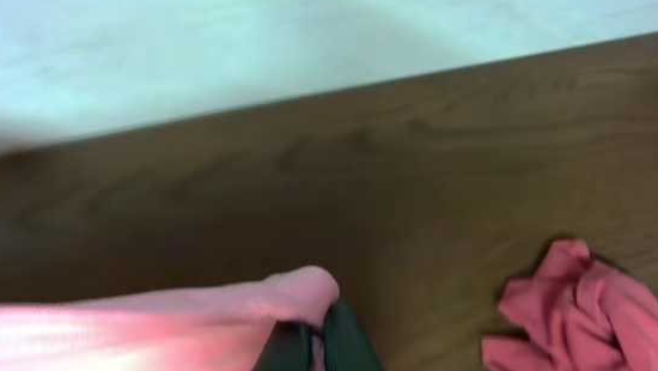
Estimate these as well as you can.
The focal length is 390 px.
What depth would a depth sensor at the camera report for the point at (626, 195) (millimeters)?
about 428 mm
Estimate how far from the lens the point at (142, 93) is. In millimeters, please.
about 454 mm
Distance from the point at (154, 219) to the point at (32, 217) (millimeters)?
about 158 mm
